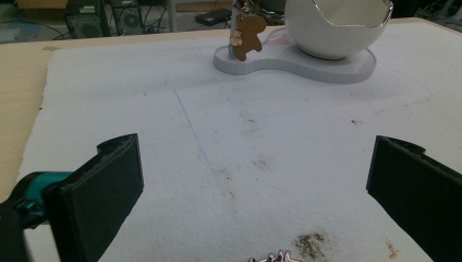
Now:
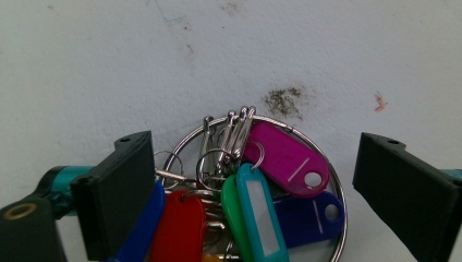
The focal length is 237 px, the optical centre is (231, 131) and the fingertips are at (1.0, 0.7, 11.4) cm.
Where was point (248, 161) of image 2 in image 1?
out of view
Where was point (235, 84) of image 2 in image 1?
[270, 228]
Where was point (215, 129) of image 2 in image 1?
out of view
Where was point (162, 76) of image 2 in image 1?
[210, 218]
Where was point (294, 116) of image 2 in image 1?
[322, 260]
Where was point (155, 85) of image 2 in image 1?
[204, 226]
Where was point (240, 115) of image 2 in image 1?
[278, 257]
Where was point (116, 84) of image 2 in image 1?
[172, 223]
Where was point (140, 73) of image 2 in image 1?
[192, 214]
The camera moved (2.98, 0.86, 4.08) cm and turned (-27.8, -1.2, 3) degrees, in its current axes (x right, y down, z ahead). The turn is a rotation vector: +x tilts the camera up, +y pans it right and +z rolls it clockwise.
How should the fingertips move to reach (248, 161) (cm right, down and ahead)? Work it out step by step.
Match in image 1: out of view, so can't triangulate
Depth by eye: about 11.4 cm
Right of the camera = (x - centre x) * depth / focal length = (248 - 231) * 11.4 / 237 = 0.8 cm
Down from the camera = (y - centre y) * depth / focal length = (161 - 131) * 11.4 / 237 = 1.4 cm
Offset = (right, down, depth) - fingertips = (0.8, 1.4, 11.4) - (1.0, 0.7, 11.4) = (-0.2, 0.7, 0.0) cm
Between the fingers? yes
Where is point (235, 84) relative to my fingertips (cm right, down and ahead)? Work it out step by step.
Match in image 1: (270, 228)
Lens distortion: small
Corrected for the turn = (270, 228) rotated by (27.8, 1.2, -3) degrees = (274, 106)
Disparity in x = 274 - 235 = 39 px
Pixels from centre = 274 - 231 = 43 px
Depth = (focal length * move right - pixels from centre * move ahead) / disparity = (237 * 2.98 - 43 * 4.08) / 39 = (706.26 - 175.44) / 39 = 530.82 / 39 = 13.6 cm
Right of the camera = (x - centre x) * depth / focal length = (235 - 231) * 13.6 / 237 = 0.2 cm
Down from the camera = (y - centre y) * depth / focal length = (84 - 131) * 13.6 / 237 = -2.7 cm
Offset = (right, down, depth) - fingertips = (0.2, -2.7, 13.6) - (1.0, 0.7, 11.4) = (-0.8, -3.4, 2.2) cm
Between the fingers? no
